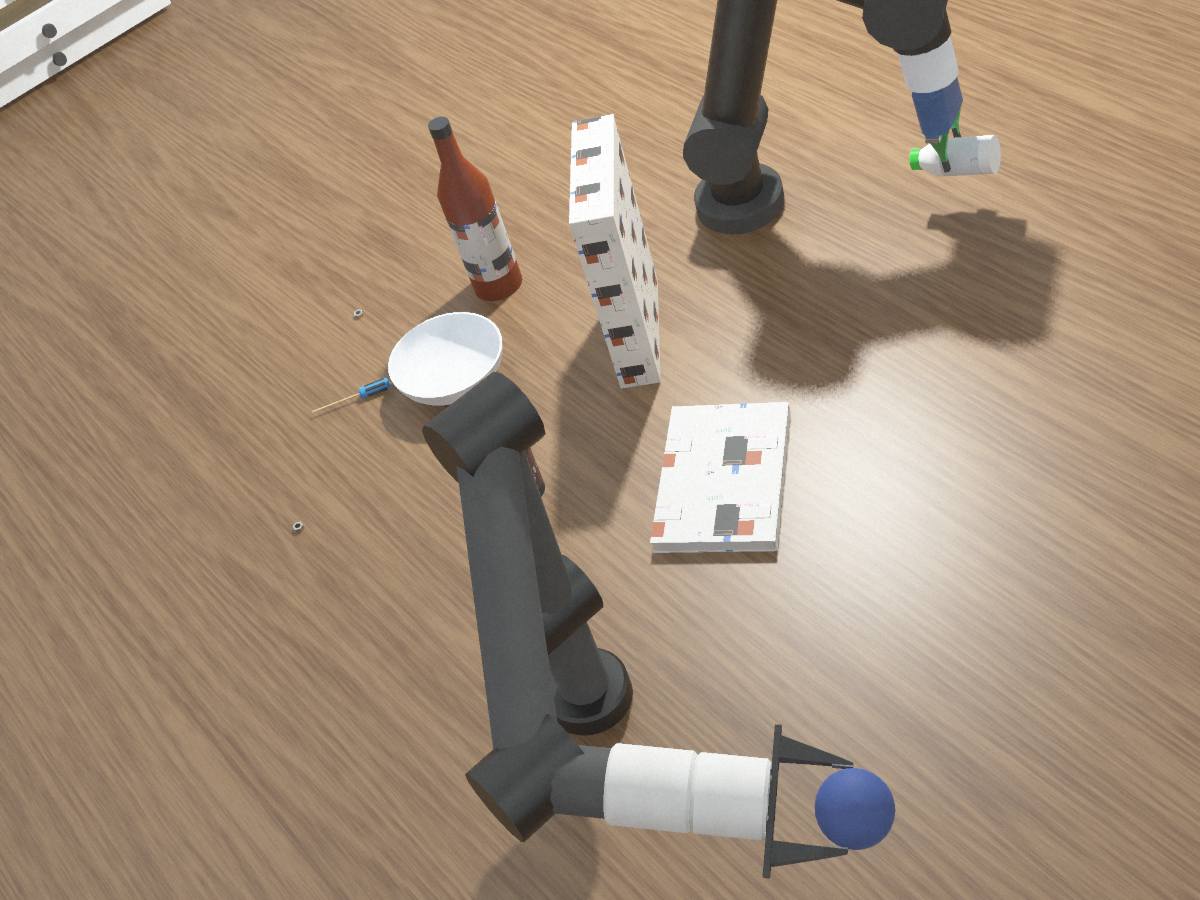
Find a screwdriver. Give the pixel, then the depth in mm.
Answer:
(365, 391), 2170 mm

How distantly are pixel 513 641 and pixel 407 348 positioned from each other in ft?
3.096

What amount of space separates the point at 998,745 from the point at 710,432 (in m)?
0.565

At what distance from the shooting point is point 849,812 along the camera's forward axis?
122.7 cm

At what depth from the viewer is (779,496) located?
1.863 metres

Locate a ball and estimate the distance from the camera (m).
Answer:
(854, 808), 1.227 m

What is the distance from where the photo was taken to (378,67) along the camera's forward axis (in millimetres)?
2762

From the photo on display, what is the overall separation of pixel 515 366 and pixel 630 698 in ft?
1.990

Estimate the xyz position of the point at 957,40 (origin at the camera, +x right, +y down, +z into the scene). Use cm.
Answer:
(57.5, -65.8, 242.2)

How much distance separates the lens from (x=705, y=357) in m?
2.079

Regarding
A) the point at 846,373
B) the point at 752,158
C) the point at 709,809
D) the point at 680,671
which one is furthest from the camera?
the point at 752,158

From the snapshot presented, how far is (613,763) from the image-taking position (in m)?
1.268

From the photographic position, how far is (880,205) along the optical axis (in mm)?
2203

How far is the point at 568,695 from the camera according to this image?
170.1cm

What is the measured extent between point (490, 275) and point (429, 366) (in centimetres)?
16.5

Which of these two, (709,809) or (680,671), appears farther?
(680,671)

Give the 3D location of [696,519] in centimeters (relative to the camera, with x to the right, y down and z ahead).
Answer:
(12.0, 8.6, 186.7)

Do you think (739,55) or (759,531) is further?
(739,55)

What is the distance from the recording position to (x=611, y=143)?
76.61 inches
